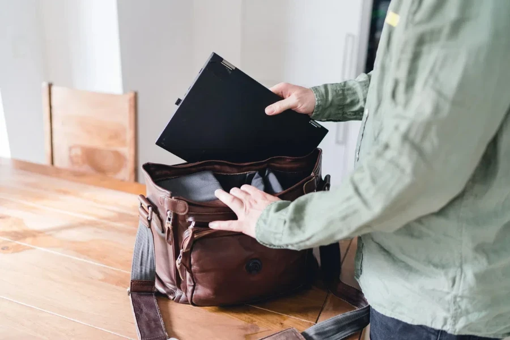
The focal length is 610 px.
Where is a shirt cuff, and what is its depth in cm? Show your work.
Pixel: (271, 225)
Edge pixels: (265, 245), (279, 200)
Size in the image = sqrt((279 - 265)^2 + (245 - 200)^2) = 47 px
Physical size: about 8.9 cm
Depth = focal length * physical size / size in the image = 610 * 8.9 / 47 = 115.5 cm
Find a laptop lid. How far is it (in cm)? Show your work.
Pixel: (234, 120)
Edge pixels: (176, 110), (324, 134)
Size in the image = sqrt((324 - 176)^2 + (134 - 110)^2) = 150 px
Physical size: about 35.4 cm
Depth = focal length * physical size / size in the image = 610 * 35.4 / 150 = 144.0 cm
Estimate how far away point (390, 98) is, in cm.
103.0
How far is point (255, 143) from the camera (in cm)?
147.6
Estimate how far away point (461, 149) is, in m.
0.998
